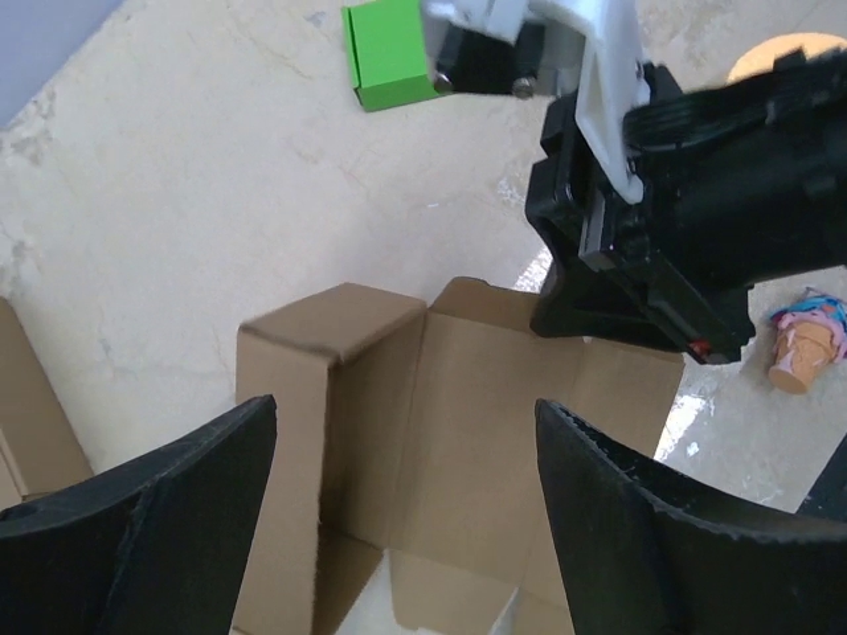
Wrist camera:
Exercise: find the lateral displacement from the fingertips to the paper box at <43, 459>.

left by 25.8 cm

